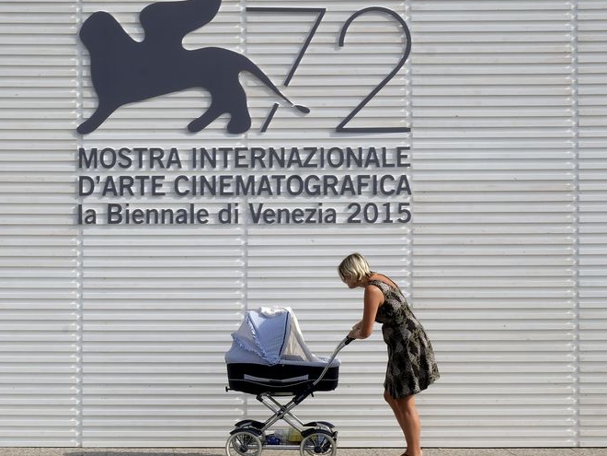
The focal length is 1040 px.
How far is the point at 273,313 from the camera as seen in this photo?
8.38 meters

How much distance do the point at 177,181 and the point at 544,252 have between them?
3.36 m

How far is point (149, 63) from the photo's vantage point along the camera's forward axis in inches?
368

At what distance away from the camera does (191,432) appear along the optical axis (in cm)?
927

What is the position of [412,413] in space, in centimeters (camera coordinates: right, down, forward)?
(87, 147, 829)

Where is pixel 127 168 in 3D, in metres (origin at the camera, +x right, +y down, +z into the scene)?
(-1.58, -0.54, 9.33)

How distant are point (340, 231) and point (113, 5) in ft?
9.45

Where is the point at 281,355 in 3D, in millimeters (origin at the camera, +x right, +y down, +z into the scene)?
(-170, 999, 8197)

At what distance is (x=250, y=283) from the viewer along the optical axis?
30.6ft

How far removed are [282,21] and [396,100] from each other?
125cm

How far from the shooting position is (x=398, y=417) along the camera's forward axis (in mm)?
8329

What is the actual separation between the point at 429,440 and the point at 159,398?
8.00 ft

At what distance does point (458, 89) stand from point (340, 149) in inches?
47.1

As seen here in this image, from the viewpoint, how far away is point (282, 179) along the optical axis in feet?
30.7

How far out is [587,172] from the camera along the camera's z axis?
942 cm

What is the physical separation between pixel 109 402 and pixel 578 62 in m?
5.21

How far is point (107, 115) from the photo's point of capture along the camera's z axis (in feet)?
30.6

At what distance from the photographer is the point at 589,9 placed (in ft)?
31.0
